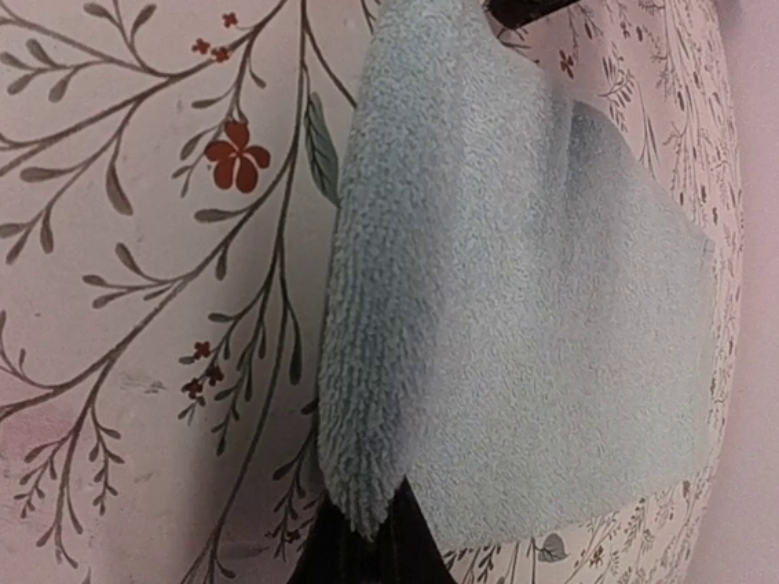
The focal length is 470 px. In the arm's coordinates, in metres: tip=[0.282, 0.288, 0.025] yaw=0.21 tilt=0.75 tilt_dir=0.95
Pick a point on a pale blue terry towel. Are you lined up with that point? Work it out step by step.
Pale blue terry towel: at (516, 342)
Where the gripper would land if lowered straight down: (325, 461)
Error right in the picture ~ 0.074 m
Error up in the picture ~ 0.022 m
Picture right, in the arm's axes = (cos(yaw), sin(yaw)) = (cos(0.21), sin(0.21)) = (0.978, 0.208)
Picture up, in the arm's axes = (-sin(yaw), cos(yaw)) = (-0.208, 0.978)
Move = error right * picture right + error up * picture up = 0.074 * (0.978, 0.208) + 0.022 * (-0.208, 0.978) = (0.068, 0.037) m
Target = tip + move = (0.282, 0.288) + (0.068, 0.037) = (0.350, 0.325) m
Distance to move = sqrt(0.068**2 + 0.037**2) = 0.077 m
Lined up (within 0.02 m)? 0.077 >= 0.02, so no
